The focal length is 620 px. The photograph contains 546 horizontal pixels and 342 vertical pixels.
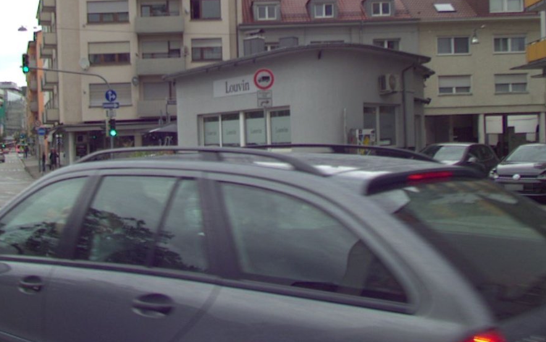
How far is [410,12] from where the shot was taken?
46.2m

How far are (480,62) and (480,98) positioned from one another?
2.48m

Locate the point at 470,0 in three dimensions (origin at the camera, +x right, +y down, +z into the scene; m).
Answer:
(14.28, -12.05, 46.07)

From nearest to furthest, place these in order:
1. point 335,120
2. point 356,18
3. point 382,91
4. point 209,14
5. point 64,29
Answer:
point 335,120 → point 382,91 → point 64,29 → point 356,18 → point 209,14

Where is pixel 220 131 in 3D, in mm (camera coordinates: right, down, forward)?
(-1939, -1393, 22364)

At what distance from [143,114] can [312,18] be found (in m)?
14.0

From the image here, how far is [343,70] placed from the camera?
1848 cm

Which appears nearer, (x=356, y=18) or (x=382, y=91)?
(x=382, y=91)

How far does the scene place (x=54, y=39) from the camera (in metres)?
45.4

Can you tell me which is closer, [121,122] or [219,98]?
[219,98]

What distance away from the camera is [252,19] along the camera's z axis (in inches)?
1744

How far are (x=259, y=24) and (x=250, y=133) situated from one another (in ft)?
81.2

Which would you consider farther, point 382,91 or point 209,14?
point 209,14

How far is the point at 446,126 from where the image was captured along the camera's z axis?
161 feet

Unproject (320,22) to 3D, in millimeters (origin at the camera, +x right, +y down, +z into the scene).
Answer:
(3378, -10338, 44238)

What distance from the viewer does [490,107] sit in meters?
45.5

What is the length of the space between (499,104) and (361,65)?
96.7 ft

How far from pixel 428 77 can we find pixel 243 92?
10329 millimetres

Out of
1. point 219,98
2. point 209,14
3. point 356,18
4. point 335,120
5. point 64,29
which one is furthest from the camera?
point 209,14

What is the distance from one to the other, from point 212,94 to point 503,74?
1177 inches

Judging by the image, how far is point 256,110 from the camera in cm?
2041

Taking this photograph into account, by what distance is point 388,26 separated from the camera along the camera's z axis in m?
44.1

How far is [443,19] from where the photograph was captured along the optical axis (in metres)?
44.0
